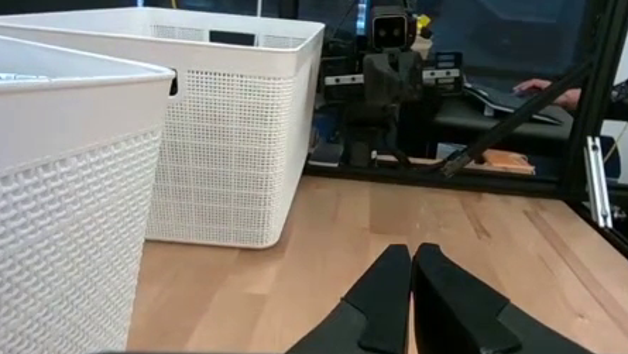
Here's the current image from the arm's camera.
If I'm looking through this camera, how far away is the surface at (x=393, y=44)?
Approx. 590 millimeters.

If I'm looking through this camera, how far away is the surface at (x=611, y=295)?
Approx. 455 millimeters.

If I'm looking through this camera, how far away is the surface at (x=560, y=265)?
Approx. 512 millimeters.

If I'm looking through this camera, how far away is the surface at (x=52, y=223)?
Approx. 160 millimeters.

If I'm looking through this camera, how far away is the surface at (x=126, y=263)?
Approx. 215 millimeters.

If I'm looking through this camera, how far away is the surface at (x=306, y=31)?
Approx. 762 millimeters.

